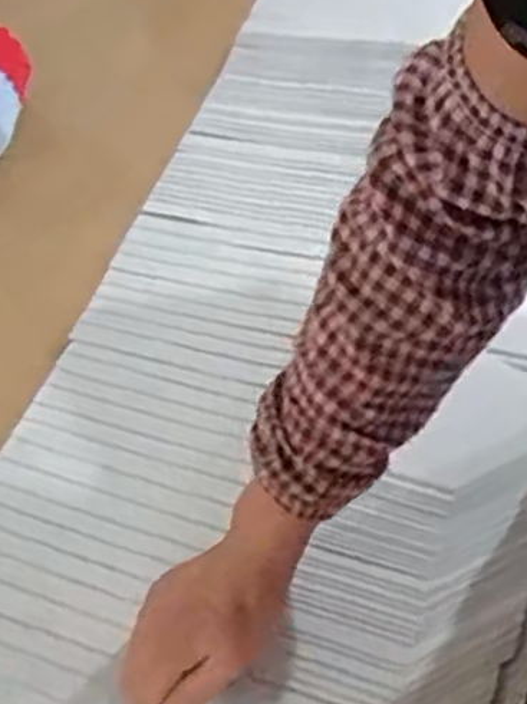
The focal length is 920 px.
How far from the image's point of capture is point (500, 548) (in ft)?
1.891

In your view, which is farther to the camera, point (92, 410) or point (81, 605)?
point (92, 410)

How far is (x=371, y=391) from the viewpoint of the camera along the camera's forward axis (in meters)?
0.465

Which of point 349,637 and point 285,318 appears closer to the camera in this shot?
point 349,637

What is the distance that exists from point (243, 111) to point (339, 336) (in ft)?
1.536

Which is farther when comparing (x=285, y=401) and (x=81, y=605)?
(x=81, y=605)

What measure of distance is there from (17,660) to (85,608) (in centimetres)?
5.1

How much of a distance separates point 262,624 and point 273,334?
10.90 inches

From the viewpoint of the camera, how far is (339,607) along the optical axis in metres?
0.553

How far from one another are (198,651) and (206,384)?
0.238m

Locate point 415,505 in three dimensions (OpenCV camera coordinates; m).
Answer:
(0.095, 0.096, 0.588)

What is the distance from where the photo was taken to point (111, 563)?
1.995 feet

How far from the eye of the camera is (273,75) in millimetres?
897

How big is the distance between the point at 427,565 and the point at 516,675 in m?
0.078

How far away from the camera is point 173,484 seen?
645mm

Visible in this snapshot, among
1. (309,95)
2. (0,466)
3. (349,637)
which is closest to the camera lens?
(349,637)

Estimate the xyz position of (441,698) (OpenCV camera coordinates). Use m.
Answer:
(0.100, 0.194, 0.528)

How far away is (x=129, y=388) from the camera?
69.8cm

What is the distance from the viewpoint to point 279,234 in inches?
31.43

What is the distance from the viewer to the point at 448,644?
0.544 m

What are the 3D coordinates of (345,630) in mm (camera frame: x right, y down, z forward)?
(48, 162, 546)

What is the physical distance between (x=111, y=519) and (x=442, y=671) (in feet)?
0.775

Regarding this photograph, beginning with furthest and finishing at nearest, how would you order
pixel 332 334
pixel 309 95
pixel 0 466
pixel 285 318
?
pixel 309 95
pixel 285 318
pixel 0 466
pixel 332 334
